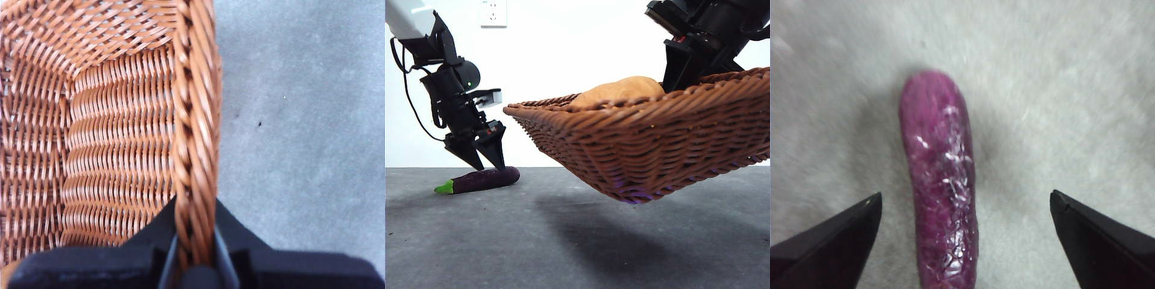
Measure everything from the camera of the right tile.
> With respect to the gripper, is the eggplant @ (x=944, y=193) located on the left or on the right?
left
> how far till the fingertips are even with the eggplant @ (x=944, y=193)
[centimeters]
0.7 centimeters
